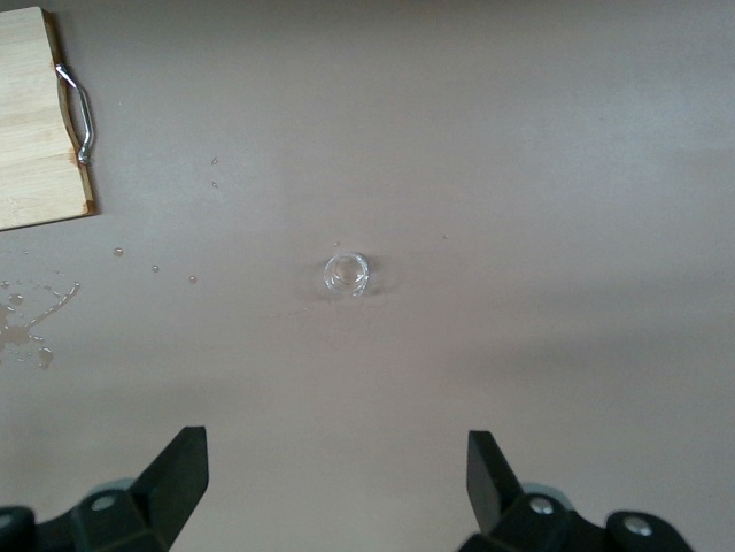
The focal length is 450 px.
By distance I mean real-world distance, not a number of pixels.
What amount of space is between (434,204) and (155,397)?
1.460 feet

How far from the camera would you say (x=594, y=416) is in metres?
0.571

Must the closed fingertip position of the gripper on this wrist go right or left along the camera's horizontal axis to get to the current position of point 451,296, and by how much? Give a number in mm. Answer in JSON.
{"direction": "right", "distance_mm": 112}

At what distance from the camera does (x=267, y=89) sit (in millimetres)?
532

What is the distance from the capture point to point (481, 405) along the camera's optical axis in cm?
57.5

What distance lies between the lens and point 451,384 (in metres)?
0.572

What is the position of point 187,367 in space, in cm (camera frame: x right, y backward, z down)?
(-24.1, -58.3, 11.8)

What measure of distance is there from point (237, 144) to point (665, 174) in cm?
51.8

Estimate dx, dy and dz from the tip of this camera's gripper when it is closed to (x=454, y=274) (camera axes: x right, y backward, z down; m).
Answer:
(0.114, -0.389, -0.064)

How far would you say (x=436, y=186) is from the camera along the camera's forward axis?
0.539 m

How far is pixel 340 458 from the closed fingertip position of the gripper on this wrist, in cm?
46.5

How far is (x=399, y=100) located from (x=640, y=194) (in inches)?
12.29

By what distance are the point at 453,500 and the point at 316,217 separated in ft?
1.364

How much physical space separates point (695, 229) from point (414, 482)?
47.7 cm

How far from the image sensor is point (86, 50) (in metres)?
0.534

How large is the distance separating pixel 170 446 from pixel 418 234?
442 millimetres

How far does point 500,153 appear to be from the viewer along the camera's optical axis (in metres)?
0.532

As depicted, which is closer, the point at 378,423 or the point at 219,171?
the point at 219,171

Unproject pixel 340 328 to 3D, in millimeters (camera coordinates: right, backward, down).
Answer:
(-38, -567, 64)

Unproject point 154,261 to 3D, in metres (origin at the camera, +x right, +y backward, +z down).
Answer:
(-0.276, -0.565, -0.021)

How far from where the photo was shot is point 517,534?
96 millimetres

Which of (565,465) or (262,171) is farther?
(565,465)

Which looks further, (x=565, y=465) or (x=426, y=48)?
(x=565, y=465)

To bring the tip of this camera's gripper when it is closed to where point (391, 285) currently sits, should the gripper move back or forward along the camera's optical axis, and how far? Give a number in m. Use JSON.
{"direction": "forward", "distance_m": 0.394}

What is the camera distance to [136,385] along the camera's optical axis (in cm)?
59.0
